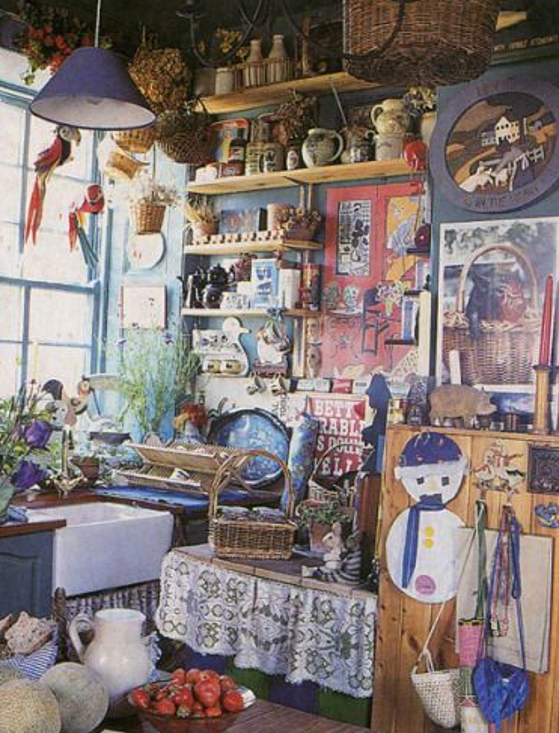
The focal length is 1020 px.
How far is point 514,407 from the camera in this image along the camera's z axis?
115 inches

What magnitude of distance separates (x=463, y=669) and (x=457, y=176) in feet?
4.72

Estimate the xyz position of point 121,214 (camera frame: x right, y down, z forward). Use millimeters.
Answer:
(-1024, -984, 6638)

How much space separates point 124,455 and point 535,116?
354cm

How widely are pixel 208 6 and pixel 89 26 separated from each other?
725 millimetres

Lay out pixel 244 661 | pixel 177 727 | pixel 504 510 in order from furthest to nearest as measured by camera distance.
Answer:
pixel 244 661 → pixel 504 510 → pixel 177 727

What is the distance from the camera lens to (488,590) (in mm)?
2760

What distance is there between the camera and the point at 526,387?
9.54ft

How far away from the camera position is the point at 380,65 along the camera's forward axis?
8.92ft

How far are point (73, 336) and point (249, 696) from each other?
4607 mm

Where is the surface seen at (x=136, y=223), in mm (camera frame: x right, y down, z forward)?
(-876, -874, 6269)

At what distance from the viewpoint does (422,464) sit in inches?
115

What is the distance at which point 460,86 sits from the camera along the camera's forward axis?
3.12 metres

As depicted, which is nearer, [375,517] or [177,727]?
[177,727]

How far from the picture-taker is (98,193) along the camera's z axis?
21.0 feet

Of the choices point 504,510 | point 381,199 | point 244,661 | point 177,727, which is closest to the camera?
point 177,727

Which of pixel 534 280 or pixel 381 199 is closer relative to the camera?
pixel 534 280

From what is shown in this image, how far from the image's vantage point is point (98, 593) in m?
4.59

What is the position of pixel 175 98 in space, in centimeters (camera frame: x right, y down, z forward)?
(-61, -157, 602)

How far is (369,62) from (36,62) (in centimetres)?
339

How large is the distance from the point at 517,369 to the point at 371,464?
657mm

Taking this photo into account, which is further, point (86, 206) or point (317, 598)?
point (86, 206)

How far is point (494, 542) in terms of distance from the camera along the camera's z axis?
9.14ft
